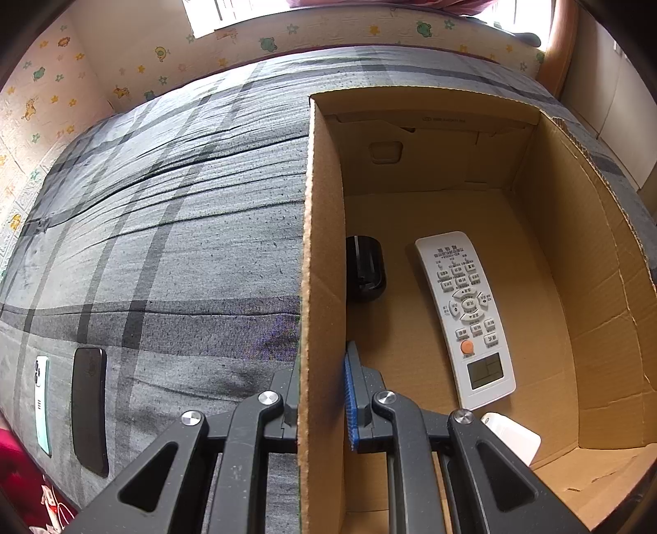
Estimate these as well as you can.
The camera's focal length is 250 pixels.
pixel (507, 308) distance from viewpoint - 16.9 cm
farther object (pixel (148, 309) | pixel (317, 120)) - pixel (148, 309)
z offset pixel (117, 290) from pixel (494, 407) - 9.5 cm
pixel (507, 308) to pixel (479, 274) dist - 4.6 cm
